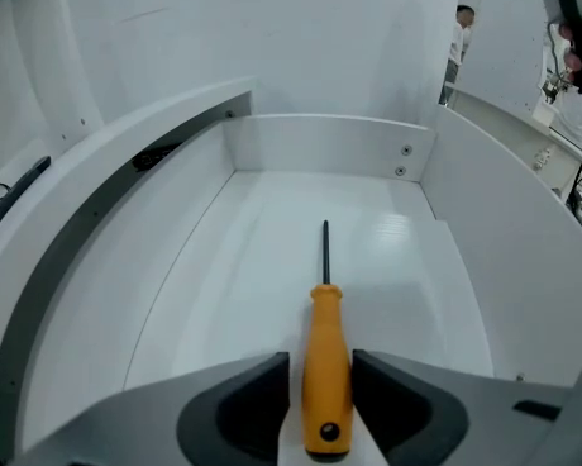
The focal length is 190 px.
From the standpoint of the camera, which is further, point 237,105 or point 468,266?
point 237,105

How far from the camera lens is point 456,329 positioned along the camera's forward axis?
10.4cm

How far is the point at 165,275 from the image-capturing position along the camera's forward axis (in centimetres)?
17.4

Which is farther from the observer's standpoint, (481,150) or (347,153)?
(347,153)

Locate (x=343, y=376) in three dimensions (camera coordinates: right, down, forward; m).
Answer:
(0.024, 0.072, 0.077)

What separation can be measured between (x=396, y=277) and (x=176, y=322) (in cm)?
19.3

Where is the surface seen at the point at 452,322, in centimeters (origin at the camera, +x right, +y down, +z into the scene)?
(12.8, 6.9, 10.9)

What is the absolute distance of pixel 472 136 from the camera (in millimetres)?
130

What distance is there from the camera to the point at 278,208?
0.229 m

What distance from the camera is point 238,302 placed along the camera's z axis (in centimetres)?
15.0

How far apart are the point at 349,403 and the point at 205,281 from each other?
0.491ft

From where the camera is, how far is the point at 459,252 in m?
0.152

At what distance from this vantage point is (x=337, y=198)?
0.233m

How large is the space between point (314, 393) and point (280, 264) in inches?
4.39

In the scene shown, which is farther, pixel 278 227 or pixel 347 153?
pixel 347 153

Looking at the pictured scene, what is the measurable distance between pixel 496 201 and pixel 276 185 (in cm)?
24.8

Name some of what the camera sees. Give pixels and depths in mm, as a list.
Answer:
- orange-handled screwdriver (325, 369): 80 mm
- open white drawer (333, 142): 250 mm

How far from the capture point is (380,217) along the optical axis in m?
0.203
